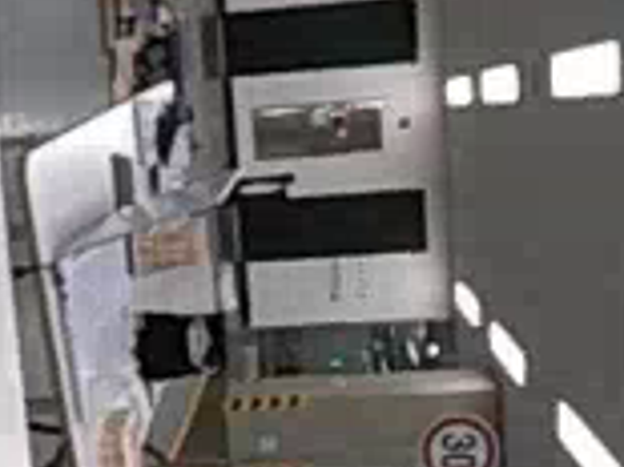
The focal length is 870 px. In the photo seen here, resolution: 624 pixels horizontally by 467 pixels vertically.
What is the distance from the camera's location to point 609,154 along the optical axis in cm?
508.7

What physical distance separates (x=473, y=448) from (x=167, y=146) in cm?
371.5

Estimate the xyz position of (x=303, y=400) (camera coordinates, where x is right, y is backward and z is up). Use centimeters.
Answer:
(-9.2, -840.8, -162.3)

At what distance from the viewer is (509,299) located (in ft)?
25.556

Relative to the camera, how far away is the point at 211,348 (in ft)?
5.634

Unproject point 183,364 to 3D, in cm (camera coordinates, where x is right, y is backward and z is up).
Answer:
(-25.5, -168.9, -25.8)

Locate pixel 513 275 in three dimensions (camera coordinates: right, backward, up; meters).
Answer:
(1.701, -7.625, -0.370)

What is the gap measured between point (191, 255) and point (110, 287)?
0.229 metres

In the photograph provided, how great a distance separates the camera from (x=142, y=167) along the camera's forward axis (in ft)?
5.763

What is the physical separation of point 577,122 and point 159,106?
4.205 metres

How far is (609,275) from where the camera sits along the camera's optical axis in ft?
16.930

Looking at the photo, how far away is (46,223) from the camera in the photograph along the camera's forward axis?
1116mm

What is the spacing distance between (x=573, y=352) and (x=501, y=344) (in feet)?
7.498

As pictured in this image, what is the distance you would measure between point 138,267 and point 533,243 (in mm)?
5659

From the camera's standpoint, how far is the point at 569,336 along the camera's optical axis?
19.686 ft

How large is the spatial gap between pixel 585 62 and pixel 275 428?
467.7 cm

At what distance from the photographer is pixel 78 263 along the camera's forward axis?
1219 mm

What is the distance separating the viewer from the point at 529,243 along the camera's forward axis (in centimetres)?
695.3
